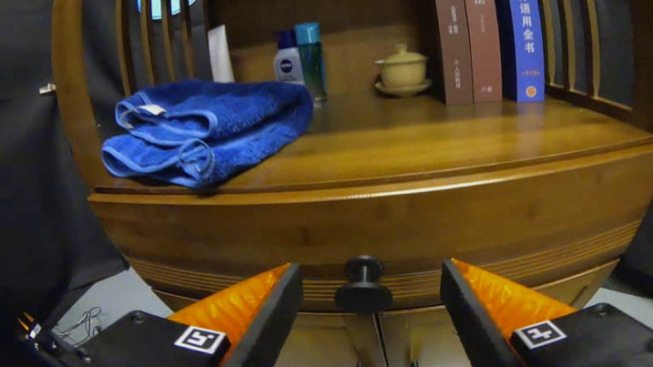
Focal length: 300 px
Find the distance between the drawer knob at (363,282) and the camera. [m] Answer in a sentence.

The camera is separated from the drawer knob at (363,282) by 0.180 meters.

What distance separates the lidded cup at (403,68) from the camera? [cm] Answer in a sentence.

The estimated depth of the lidded cup at (403,68) from the camera is 36.3 centimeters.

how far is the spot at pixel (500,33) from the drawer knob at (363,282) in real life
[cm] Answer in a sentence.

The segment joining the drawer knob at (363,282) and the spot at pixel (500,33) has a length of 34.5 centimeters.

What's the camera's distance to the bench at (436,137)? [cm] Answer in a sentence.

The distance from the camera to the bench at (436,137) is 23.0 centimeters.

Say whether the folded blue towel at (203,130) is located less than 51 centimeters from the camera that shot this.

Yes

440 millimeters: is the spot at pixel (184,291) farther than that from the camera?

No

